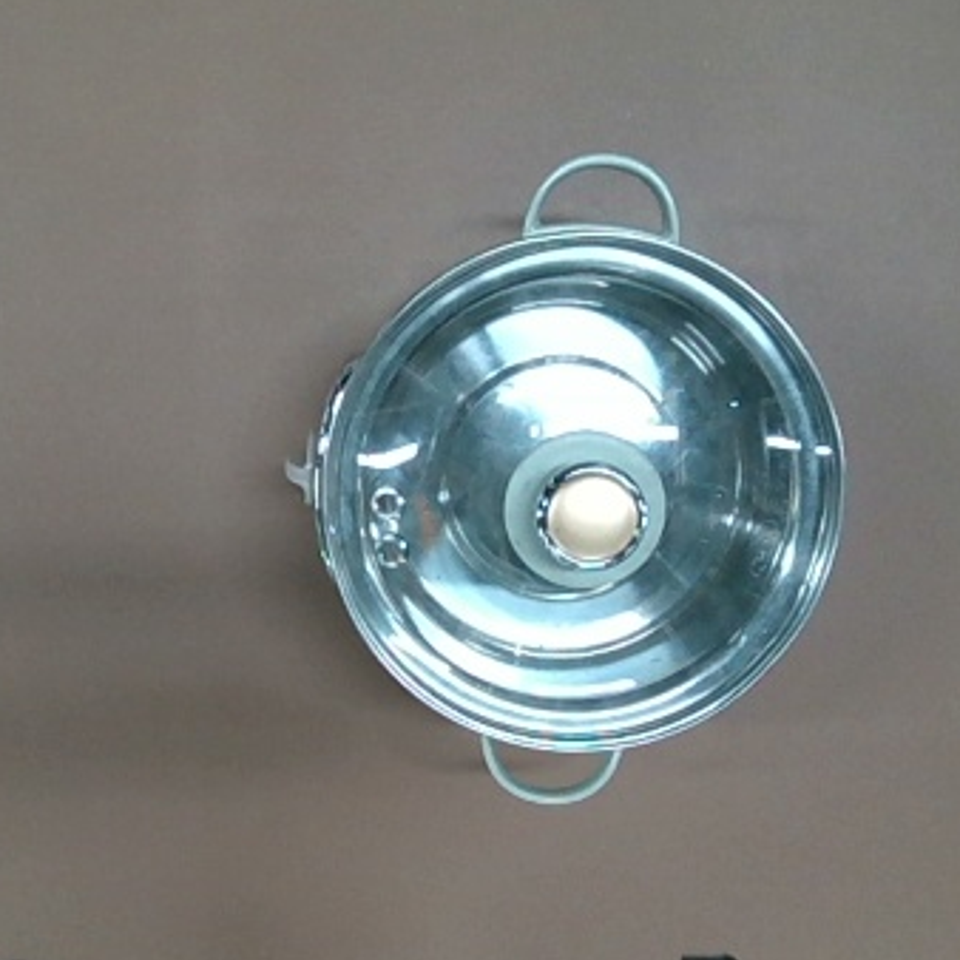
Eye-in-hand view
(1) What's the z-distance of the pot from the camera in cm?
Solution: 46.1 centimetres
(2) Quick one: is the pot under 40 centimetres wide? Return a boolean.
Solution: true
